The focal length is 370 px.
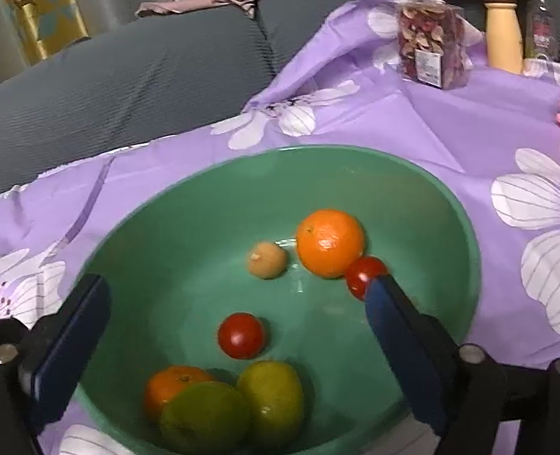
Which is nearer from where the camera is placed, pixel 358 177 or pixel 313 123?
pixel 358 177

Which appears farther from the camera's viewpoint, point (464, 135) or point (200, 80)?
point (200, 80)

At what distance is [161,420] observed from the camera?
0.413ft

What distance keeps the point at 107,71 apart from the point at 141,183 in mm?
285

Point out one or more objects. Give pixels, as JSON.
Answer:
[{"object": "smaller orange", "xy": [169, 387]}]

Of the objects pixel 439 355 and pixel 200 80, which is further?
pixel 200 80

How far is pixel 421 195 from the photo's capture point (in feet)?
0.619

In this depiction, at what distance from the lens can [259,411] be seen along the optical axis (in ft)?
0.495

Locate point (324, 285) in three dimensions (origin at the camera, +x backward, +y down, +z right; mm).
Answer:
(-246, 39, 30)

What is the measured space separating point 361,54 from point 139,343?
0.526 m

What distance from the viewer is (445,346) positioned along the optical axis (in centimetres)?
8.1

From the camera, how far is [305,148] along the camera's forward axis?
0.241 meters

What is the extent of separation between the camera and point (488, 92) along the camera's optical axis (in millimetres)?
437

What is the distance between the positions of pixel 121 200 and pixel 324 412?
1.134 ft

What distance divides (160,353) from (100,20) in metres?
1.032

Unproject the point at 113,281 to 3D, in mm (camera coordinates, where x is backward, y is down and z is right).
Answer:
(-207, 35, -100)

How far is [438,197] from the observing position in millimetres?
173

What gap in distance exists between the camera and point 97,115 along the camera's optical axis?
0.578 metres
